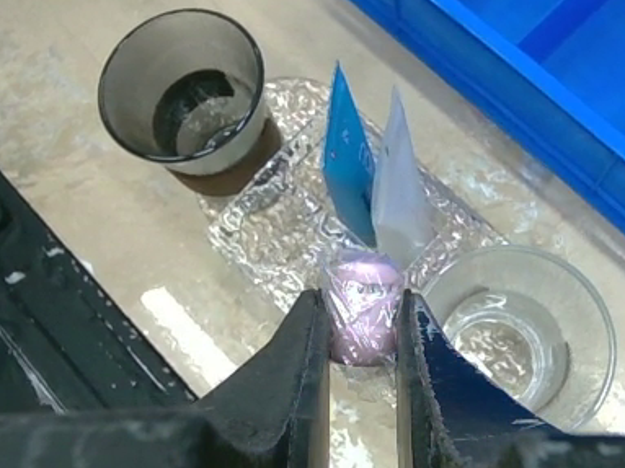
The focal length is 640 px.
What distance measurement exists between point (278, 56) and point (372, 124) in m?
0.086

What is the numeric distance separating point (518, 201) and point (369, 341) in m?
0.282

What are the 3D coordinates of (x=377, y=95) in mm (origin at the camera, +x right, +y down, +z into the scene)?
(43, -91, 418)

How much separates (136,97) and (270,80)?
11.5 centimetres

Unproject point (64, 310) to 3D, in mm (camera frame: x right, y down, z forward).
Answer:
(-154, 48, 414)

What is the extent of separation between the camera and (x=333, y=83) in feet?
0.831

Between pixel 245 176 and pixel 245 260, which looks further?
pixel 245 176

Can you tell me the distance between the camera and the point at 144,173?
434 millimetres

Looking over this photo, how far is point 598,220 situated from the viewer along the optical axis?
1.206ft

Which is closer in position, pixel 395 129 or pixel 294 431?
pixel 294 431

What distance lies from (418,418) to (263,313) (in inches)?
12.45

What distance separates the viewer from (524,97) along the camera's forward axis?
1.122ft

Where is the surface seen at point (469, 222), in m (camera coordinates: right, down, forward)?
(0.074, -0.005, 0.296)

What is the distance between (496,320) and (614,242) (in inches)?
3.46

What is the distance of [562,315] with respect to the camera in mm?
284

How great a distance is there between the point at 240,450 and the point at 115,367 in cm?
37.9

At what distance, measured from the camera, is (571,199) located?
374 mm

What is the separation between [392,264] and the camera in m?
0.132

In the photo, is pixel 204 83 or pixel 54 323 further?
pixel 54 323

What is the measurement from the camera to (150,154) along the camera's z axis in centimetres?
32.9

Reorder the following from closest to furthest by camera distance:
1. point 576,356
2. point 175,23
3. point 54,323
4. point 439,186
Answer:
point 576,356, point 439,186, point 175,23, point 54,323

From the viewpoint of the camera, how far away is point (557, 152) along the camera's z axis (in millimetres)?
362

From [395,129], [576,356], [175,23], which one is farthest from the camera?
[175,23]
